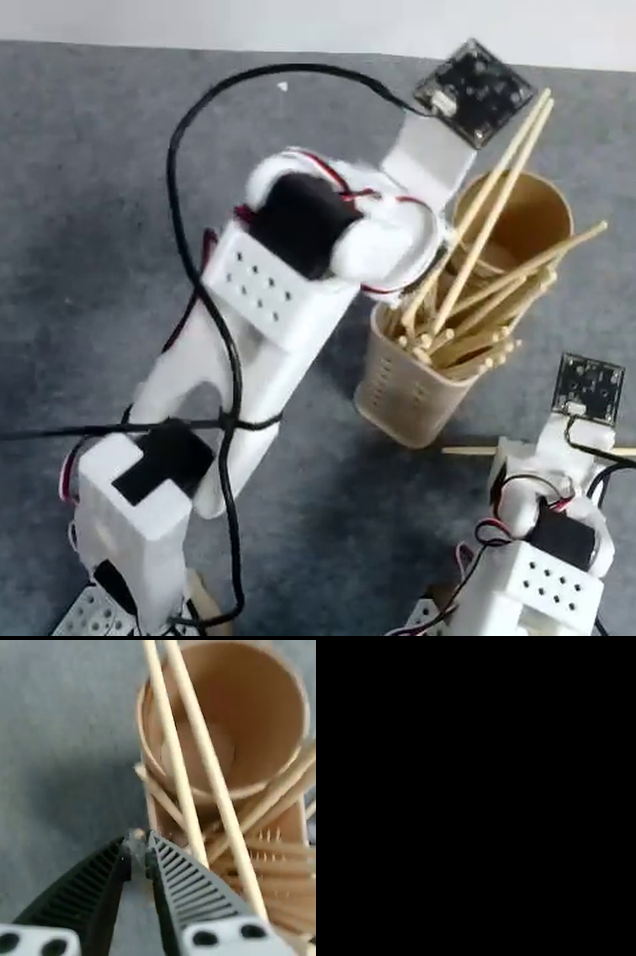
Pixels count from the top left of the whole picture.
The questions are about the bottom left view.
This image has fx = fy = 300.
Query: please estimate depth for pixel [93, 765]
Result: 31.9 cm
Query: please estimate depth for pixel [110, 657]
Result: 34.2 cm
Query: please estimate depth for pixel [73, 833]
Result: 30.7 cm
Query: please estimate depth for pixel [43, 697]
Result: 33.8 cm
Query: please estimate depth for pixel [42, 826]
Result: 31.0 cm
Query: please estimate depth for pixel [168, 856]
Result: 11.2 cm
